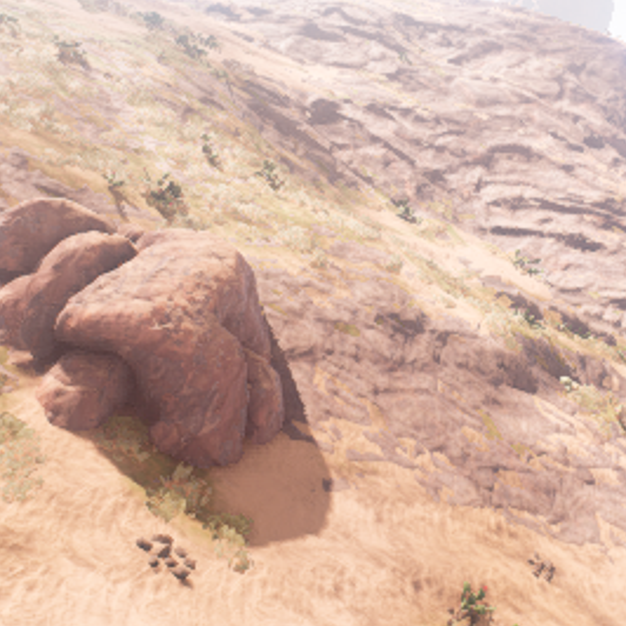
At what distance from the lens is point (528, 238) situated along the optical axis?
27.8 m

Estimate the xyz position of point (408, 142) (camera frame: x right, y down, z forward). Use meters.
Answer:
(3.92, -7.09, 30.81)

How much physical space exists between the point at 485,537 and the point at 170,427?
5.94m

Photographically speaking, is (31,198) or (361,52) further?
(361,52)

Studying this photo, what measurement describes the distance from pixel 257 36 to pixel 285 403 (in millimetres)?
25395

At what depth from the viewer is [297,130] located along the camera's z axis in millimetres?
27473

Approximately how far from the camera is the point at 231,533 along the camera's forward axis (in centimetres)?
1167

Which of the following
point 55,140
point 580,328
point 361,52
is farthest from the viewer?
point 361,52

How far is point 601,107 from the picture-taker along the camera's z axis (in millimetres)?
39695

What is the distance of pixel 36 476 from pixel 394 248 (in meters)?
11.4

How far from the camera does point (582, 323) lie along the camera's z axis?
79.3ft

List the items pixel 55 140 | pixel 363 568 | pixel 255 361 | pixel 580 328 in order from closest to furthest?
pixel 363 568
pixel 255 361
pixel 55 140
pixel 580 328

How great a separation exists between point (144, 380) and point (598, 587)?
29.5 ft

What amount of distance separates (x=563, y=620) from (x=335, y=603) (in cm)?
426

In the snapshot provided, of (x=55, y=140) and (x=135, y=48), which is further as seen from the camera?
(x=135, y=48)

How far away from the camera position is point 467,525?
567 inches

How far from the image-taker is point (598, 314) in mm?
24527

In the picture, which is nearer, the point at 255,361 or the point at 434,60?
the point at 255,361

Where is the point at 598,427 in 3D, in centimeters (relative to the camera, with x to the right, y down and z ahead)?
(711, 283, 1872)

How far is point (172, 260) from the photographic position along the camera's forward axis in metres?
13.8

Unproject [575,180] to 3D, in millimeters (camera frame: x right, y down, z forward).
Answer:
(11688, -5799, 32001)

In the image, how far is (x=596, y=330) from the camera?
78.7 ft

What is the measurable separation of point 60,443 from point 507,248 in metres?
18.8
